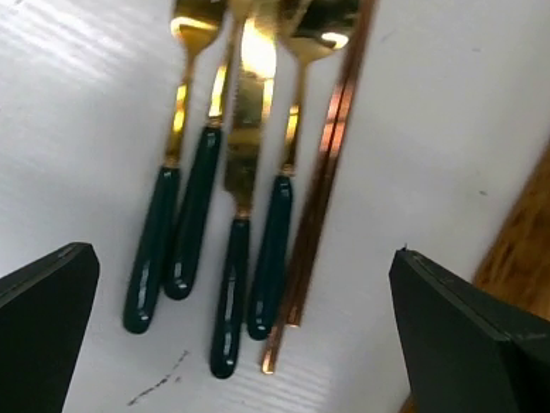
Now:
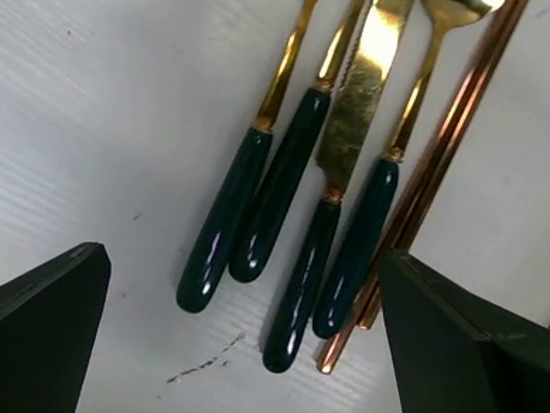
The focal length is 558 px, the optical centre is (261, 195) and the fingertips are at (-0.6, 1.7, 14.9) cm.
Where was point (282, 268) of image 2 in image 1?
[209, 283]
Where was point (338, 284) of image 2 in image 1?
[261, 291]
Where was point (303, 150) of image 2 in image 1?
[207, 179]
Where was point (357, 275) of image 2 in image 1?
[276, 280]
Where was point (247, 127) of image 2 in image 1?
[158, 166]
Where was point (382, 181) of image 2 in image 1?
[280, 195]
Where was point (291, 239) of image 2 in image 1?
[213, 257]
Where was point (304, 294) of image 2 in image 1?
[233, 303]
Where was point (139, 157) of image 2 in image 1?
[72, 206]
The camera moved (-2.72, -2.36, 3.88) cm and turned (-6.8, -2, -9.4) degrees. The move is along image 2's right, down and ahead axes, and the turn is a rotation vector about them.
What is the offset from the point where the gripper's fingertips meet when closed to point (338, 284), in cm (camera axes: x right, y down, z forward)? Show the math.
Same point in image 1: (261, 291)
Lens distortion: small
Without the rotation = (261, 291) rotated by (6.8, 2, 9.4) degrees = (270, 224)
Shift in x = 270 - 338 = -68 px
Pixels from centre = 270 - 261 = 9 px
Depth = (focal length · move right - pixels from centre · move ahead) / shift = (558 · (-2.72) - 9 · 3.88) / (-68) = (-1517.76 - 34.92) / (-68) = -1552.68 / (-68) = 22.8 cm
Right of the camera = (x - centre x) · depth / focal length = (338 - 261) · 22.8 / 558 = 3.1 cm
Down from the camera = (y - centre y) · depth / focal length = (284 - 195) · 22.8 / 558 = 3.6 cm
From the fingertips = (right, down, depth) - fingertips = (3.1, 3.6, 22.8) - (-0.6, 1.7, 14.9) = (3.7, 1.9, 7.9) cm
If I closed now, would that point be between the fingertips? no
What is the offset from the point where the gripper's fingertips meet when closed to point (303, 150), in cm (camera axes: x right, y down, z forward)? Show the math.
Same point in image 1: (207, 179)
Lens distortion: small
Without the rotation = (207, 179) rotated by (6.8, 2, 9.4) degrees = (235, 105)
Shift in x = 235 - 303 = -68 px
Pixels from centre = 235 - 261 = -26 px
Depth = (focal length · move right - pixels from centre · move ahead) / shift = (558 · (-2.72) - (-26) · 3.88) / (-68) = (-1517.76 - (-100.88)) / (-68) = -1416.88 / (-68) = 20.8 cm
Right of the camera = (x - centre x) · depth / focal length = (303 - 261) · 20.8 / 558 = 1.6 cm
Down from the camera = (y - centre y) · depth / focal length = (150 - 195) · 20.8 / 558 = -1.7 cm
From the fingertips = (right, down, depth) - fingertips = (1.6, -1.7, 20.8) - (-0.6, 1.7, 14.9) = (2.2, -3.4, 5.9) cm
If I closed now, would that point be between the fingertips? no
